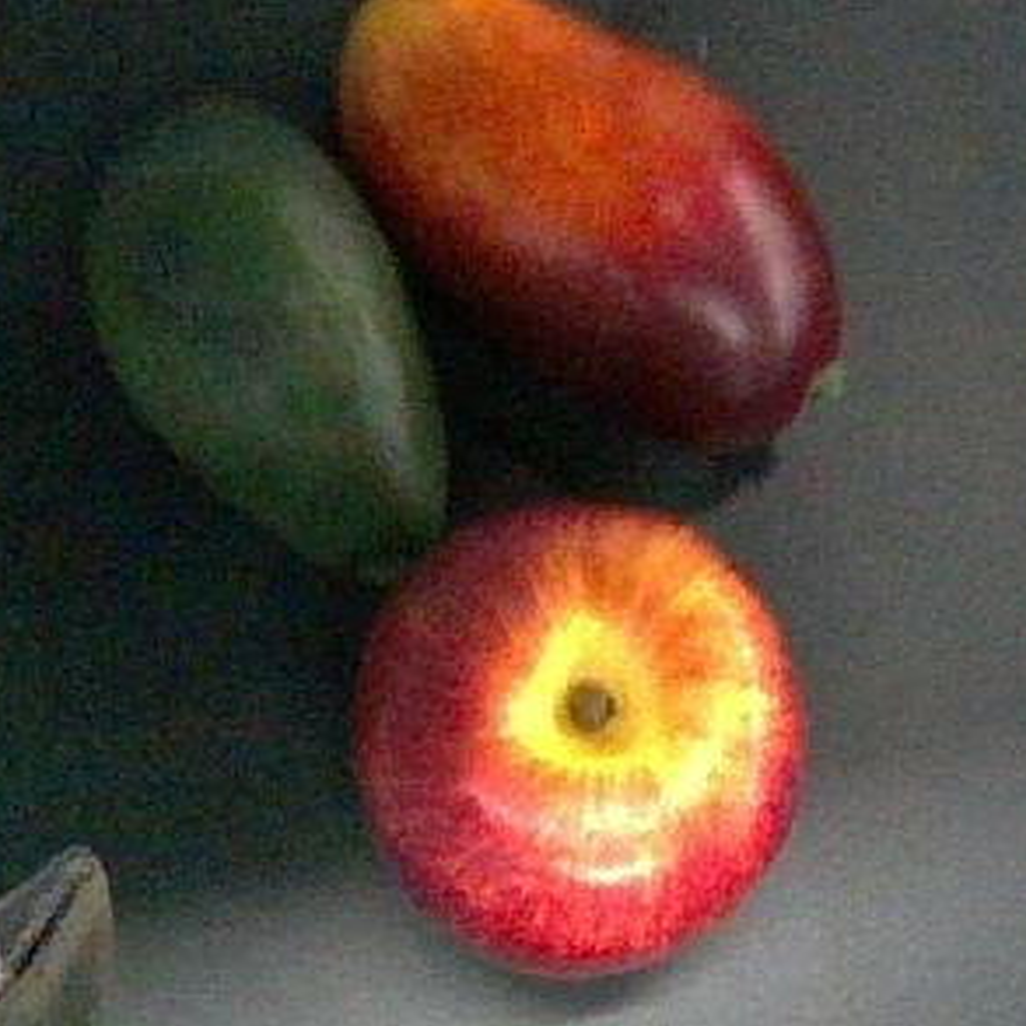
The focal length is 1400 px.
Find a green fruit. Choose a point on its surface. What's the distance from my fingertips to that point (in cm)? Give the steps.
Where the fingertips would meet: pixel (677, 911), depth ~ 10.0 cm
Green fruit: pixel (253, 316), depth ~ 25.0 cm
Ahead = object depth - fingertip depth = 25.0 - 10.0 = 15.0 cm
Right of the fingertips ~ -6.4 cm
Down from the fingertips ~ -7.3 cm
Total distance = sqrt(ahead**2 + right**2 + down**2) = sqrt(15.0**2 + (-6.4)**2 + (-7.3)**2) = 17.9 cm
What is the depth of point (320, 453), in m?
0.251
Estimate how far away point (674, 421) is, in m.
0.269
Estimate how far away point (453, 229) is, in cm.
26.7
